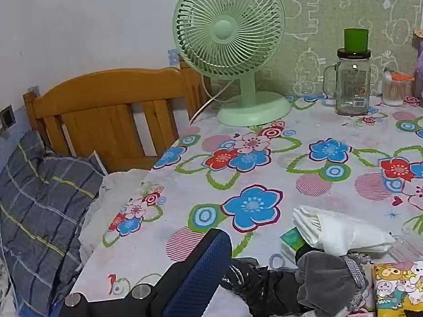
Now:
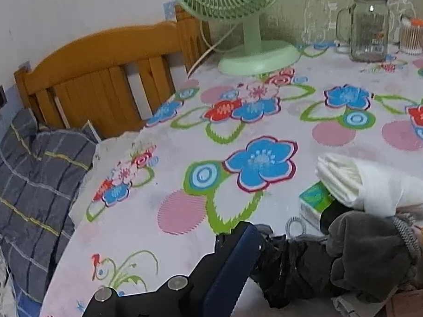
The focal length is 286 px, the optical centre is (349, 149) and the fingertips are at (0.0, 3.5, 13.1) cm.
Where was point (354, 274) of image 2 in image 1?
[312, 296]
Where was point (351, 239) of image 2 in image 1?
[310, 270]
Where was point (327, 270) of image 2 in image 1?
[295, 292]
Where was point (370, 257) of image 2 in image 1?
[324, 284]
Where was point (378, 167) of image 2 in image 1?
[336, 218]
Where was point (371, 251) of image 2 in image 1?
[325, 280]
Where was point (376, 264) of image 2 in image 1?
[328, 289]
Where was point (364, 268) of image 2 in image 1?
[320, 291]
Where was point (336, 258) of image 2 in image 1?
[301, 284]
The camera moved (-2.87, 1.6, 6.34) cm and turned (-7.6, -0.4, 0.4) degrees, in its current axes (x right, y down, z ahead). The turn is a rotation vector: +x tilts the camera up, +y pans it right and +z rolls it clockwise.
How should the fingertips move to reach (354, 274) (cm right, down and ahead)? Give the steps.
In image 1: (312, 296)
Lens distortion: too large to triangulate
Estimated depth ≈ 14.8 cm
Right of the camera ≈ 0.3 cm
Down from the camera ≈ 6.9 cm
From the fingertips = (right, down, depth) - fingertips = (0.3, 6.9, 14.8) - (0.0, 3.5, 13.1) = (0.3, 3.4, 1.7) cm
Would closing now pinch that exact spot? no
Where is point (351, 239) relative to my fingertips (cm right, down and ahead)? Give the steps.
In image 1: (310, 270)
Lens distortion: significant, but it mostly cancels in the depth
Without the rotation = (310, 270) rotated by (7.6, 0.4, -0.4) degrees = (314, 228)
Disparity in x = 314 - 351 = -37 px
Pixels from centre = 314 - 349 = -35 px
Depth = (focal length * move right - pixels from centre * move ahead) / disparity = (286 * (-2.87) - (-35) * 6.34) / (-37) = (-820.82 - (-221.9)) / (-37) = -598.92 / (-37) = 16.2 cm
Right of the camera ≈ 0.1 cm
Down from the camera ≈ 5.3 cm
From the fingertips = (right, down, depth) - fingertips = (0.1, 5.3, 16.2) - (0.0, 3.5, 13.1) = (0.1, 1.8, 3.1) cm
Would closing now pinch that exact spot? no
